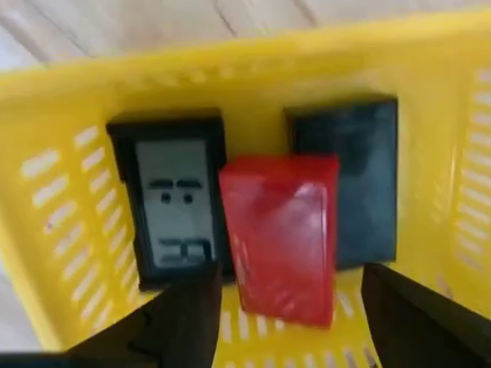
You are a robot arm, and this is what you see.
For the jaws to point directly at the yellow bin near (35, 211), the camera frame direction is up.
In tool coordinates, the vertical delta from the gripper's pointing axis to the red block near (280, 239) is 0.7 cm up.
The depth at the red block near (280, 239) is 11.7 cm.
